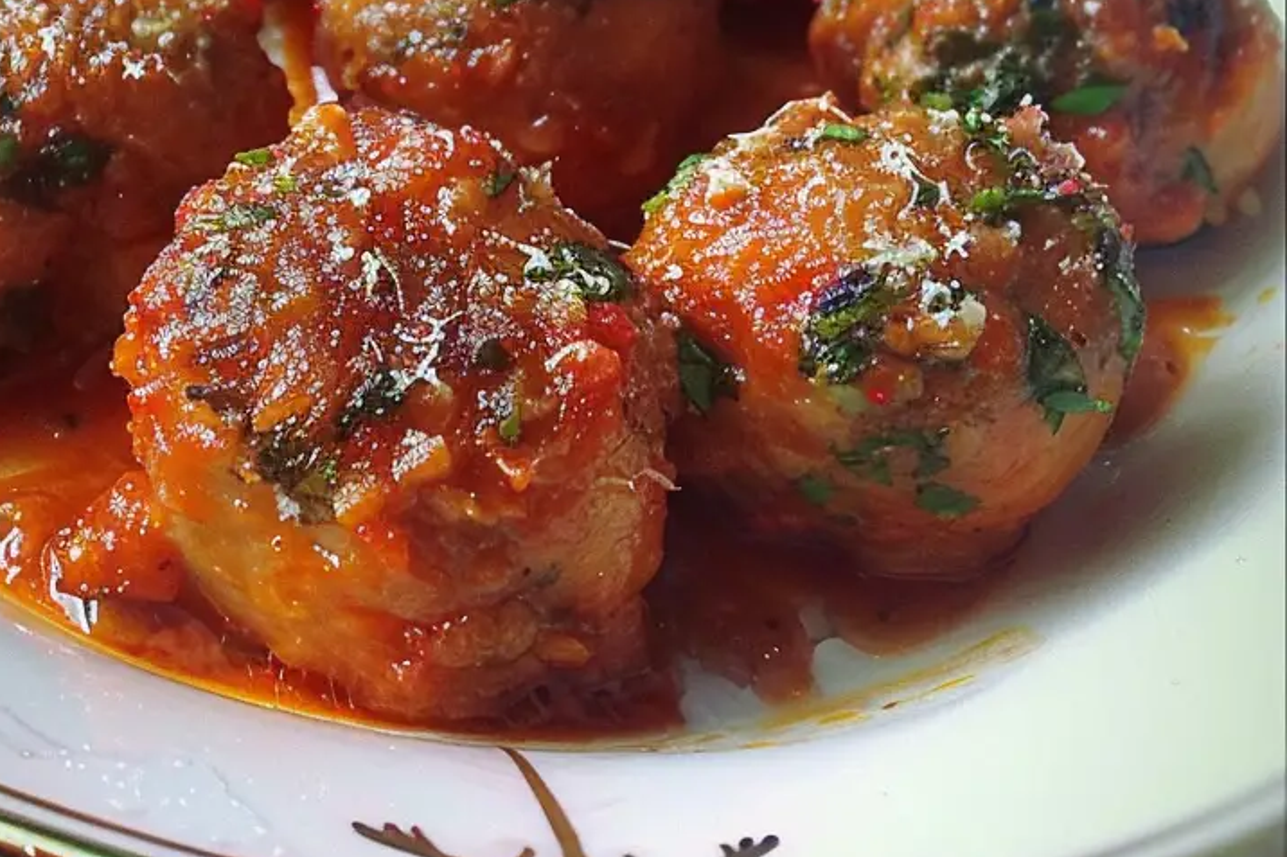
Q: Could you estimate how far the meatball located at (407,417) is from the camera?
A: 19.7 centimetres
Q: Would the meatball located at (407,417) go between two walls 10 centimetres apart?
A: yes
